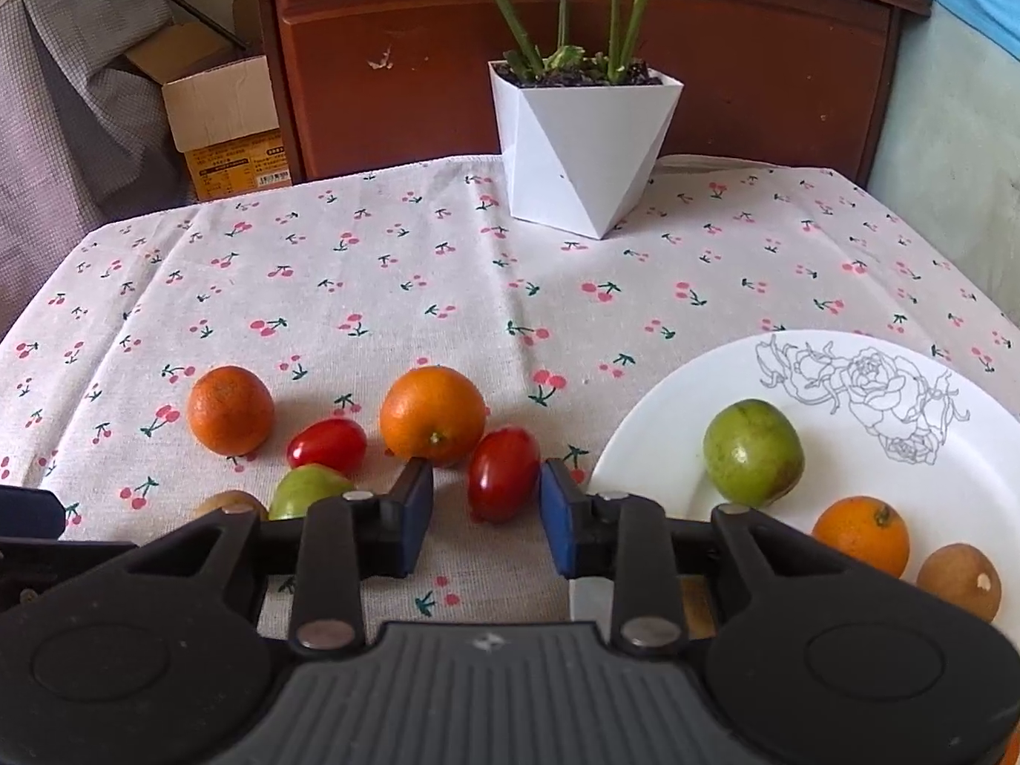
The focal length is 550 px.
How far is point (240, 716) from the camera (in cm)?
4.0
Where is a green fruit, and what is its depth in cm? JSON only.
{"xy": [752, 444], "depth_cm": 14.2}
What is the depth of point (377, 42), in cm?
29.7
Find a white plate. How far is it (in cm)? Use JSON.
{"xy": [896, 447], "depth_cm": 16.2}
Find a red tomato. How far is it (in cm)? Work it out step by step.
Location: (504, 464)
Edges: (501, 521), (506, 427)
Size in pixels = √((506 - 501)² + (521 - 427)²) = 94 px
True size ≈ 2.8 cm
Distance from the camera = focal length × true size / size in pixels = 550 × 2.8 / 94 = 16.4 cm
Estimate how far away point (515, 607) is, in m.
0.140
